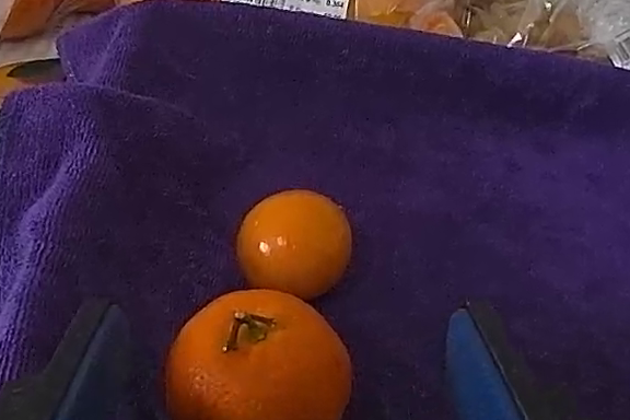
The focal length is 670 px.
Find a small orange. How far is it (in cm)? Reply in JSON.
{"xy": [258, 377], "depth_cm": 13.4}
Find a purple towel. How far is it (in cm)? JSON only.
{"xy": [617, 210], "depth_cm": 24.6}
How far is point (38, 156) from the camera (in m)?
0.179
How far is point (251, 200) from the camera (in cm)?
22.0
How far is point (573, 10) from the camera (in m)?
0.306
